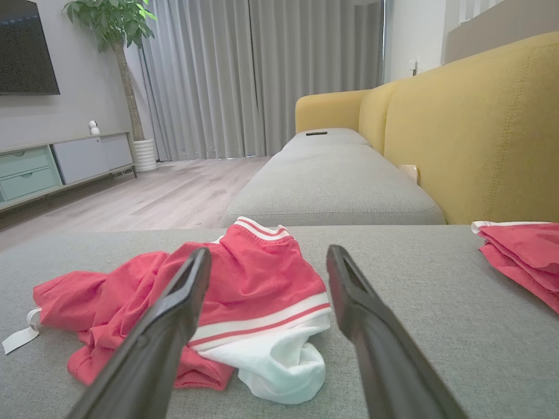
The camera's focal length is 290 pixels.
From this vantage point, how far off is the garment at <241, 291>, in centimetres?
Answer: 24.2
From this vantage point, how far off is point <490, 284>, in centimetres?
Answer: 31.0
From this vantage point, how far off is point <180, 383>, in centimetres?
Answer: 20.6
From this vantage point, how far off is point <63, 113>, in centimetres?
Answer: 268.7
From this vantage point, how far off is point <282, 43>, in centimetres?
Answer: 360.7
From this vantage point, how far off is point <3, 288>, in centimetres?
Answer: 36.1
